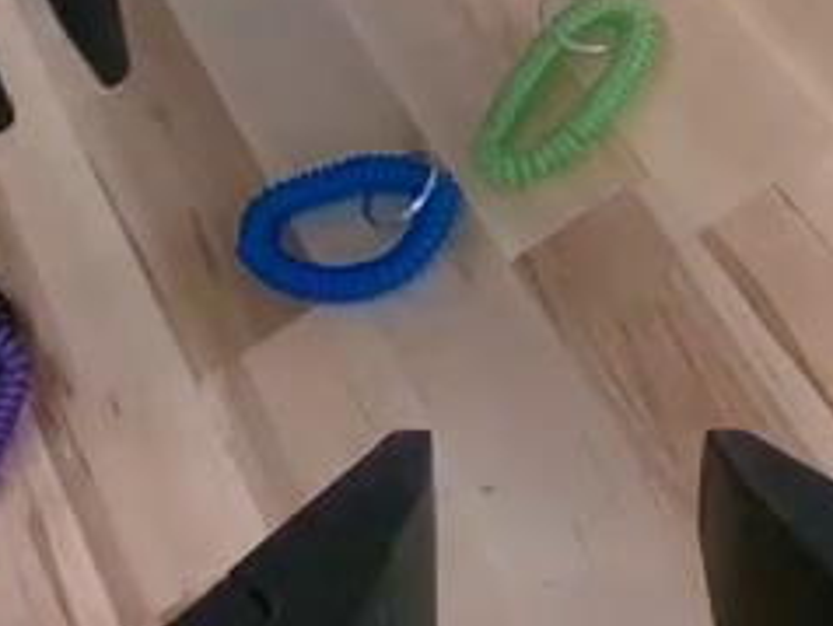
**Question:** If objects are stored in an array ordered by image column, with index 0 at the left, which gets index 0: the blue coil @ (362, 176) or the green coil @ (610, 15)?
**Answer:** The blue coil

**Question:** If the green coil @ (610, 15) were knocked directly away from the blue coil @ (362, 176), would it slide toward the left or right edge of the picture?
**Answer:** Right

